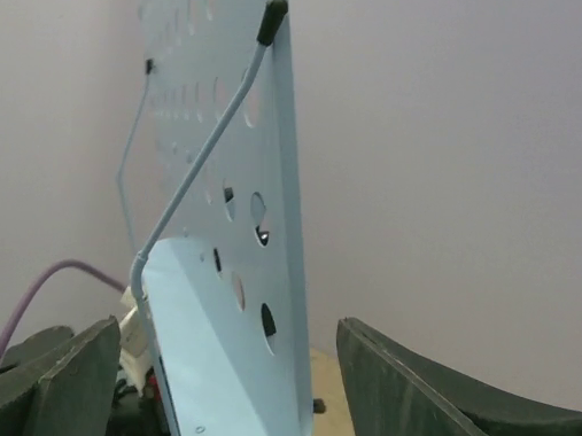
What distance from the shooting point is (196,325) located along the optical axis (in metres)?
0.333

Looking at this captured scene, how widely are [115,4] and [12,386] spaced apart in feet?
2.806

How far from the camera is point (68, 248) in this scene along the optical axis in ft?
2.669

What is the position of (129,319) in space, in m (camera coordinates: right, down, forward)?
(-0.132, 0.082, 0.394)

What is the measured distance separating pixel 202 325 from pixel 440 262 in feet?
1.590

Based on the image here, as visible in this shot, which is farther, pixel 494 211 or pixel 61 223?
pixel 61 223

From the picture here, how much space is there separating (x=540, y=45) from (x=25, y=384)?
601 millimetres

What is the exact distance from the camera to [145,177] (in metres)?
0.884

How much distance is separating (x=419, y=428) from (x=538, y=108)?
0.570 m

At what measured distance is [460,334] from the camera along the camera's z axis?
746mm

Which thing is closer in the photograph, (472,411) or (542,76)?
(472,411)

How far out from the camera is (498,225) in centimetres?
65.2

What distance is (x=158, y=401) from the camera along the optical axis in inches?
15.51

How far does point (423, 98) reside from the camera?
676mm

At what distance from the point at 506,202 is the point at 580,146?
0.106 metres

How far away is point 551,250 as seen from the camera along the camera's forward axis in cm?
61.2

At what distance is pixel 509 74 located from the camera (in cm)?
58.6

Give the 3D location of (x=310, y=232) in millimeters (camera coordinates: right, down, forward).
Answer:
(32, 26, 928)

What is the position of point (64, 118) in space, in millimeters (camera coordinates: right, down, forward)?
(-371, -163, 776)

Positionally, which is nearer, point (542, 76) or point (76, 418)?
point (76, 418)

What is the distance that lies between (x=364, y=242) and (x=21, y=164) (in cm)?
56.5

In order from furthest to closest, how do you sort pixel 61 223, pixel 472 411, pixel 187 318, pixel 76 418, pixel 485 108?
pixel 61 223
pixel 485 108
pixel 187 318
pixel 76 418
pixel 472 411

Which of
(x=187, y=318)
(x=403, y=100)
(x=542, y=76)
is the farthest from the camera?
(x=403, y=100)
